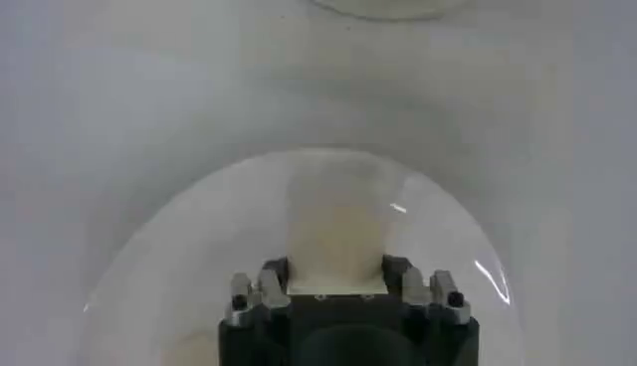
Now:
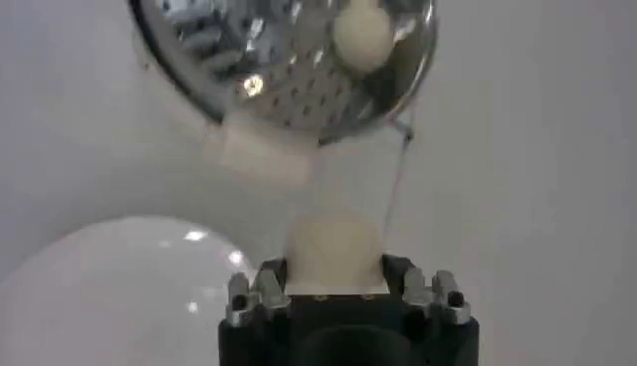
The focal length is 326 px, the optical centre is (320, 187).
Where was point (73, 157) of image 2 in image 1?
[142, 84]
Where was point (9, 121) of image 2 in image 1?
[42, 46]
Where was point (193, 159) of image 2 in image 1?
[322, 48]
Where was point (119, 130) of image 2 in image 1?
[198, 24]
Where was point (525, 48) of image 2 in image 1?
out of view
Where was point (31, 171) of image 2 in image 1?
[92, 118]
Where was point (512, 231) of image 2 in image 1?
out of view
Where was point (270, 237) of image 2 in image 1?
[475, 158]
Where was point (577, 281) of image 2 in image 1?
out of view
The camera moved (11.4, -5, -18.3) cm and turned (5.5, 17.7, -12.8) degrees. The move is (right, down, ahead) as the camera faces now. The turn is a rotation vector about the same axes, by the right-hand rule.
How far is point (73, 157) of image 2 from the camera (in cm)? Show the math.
In image 1: (142, 84)
Lens distortion: small
Without the rotation = (142, 84) rotated by (-5.5, -17.7, 12.8) degrees = (24, 40)
Parallax in y = 40 - 157 = -117 px
Pixels from centre = 40 - 187 = -147 px
Depth = (focal length * move down - pixels from centre * move ahead) / parallax = (326 * (-5) - (-147) * (-18.3)) / (-117) = (-1630 - 2690.1) / (-117) = -4320.1 / (-117) = 36.9 cm
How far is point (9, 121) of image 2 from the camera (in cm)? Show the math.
In image 1: (42, 46)
Lens distortion: small
Without the rotation = (42, 46) rotated by (-5.5, -17.7, 12.8) degrees = (-118, -54)
Parallax in y = -54 - 121 = -175 px
Pixels from centre = -54 - 187 = -241 px
Depth = (focal length * move down - pixels from centre * move ahead) / parallax = (326 * (-5) - (-241) * (-18.3)) / (-175) = (-1630 - 4410.3) / (-175) = -6040.3 / (-175) = 34.5 cm
